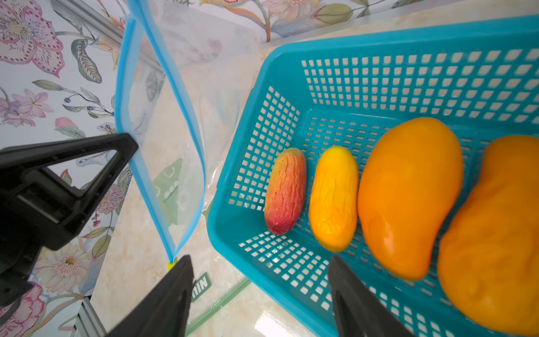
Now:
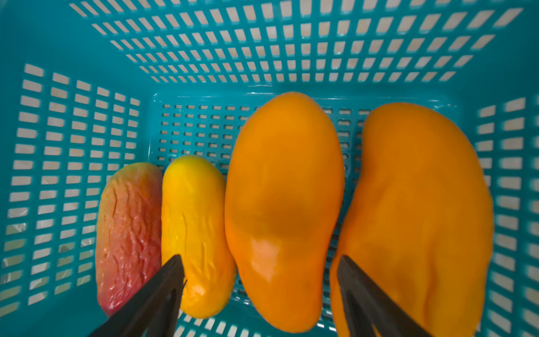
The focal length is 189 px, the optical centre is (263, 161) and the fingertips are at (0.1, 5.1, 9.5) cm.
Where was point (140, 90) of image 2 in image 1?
[302, 106]
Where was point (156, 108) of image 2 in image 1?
[307, 119]
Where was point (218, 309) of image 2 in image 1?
[344, 246]
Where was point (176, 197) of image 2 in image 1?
[330, 167]
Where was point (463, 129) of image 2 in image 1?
out of view
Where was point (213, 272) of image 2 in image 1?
[349, 216]
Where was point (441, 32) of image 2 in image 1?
out of view
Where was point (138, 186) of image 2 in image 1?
[299, 159]
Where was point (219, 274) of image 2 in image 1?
[352, 220]
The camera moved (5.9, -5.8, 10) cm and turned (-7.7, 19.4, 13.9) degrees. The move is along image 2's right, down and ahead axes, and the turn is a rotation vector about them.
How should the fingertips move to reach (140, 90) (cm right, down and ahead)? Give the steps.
Match in image 1: (302, 106)
Lens distortion: small
With the camera's turn undone = (302, 106) rotated by (7.7, -19.4, -13.9) degrees = (220, 77)
Shift in x = 220 - 140 = 80 px
Pixels from centre = 220 - 263 = -43 px
Depth = (focal length * move right - pixels from centre * move ahead) / shift = (189 * 5.9 - (-43) * 10) / 80 = (1115.1 - (-430)) / 80 = 1545.1 / 80 = 19.3 cm
Right of the camera ~ -12.5 cm
Down from the camera ~ -6.8 cm
Offset = (right, down, depth) - fingertips = (-12.5, -6.8, 19.3) - (0.1, 5.1, 9.5) = (-12.6, -11.9, 9.8) cm
Would closing now pinch that exact spot? no
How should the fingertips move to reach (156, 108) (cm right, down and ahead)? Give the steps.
Match in image 1: (307, 119)
Lens distortion: small
With the camera's turn undone = (307, 119) rotated by (7.7, -19.4, -13.9) degrees = (228, 90)
Shift in x = 228 - 156 = 72 px
Pixels from centre = 228 - 263 = -35 px
Depth = (focal length * move right - pixels from centre * move ahead) / shift = (189 * 5.9 - (-35) * 10) / 72 = (1115.1 - (-350)) / 72 = 1465.1 / 72 = 20.3 cm
Right of the camera ~ -11.4 cm
Down from the camera ~ -5.3 cm
Offset = (right, down, depth) - fingertips = (-11.4, -5.3, 20.3) - (0.1, 5.1, 9.5) = (-11.5, -10.4, 10.8) cm
Would closing now pinch that exact spot? no
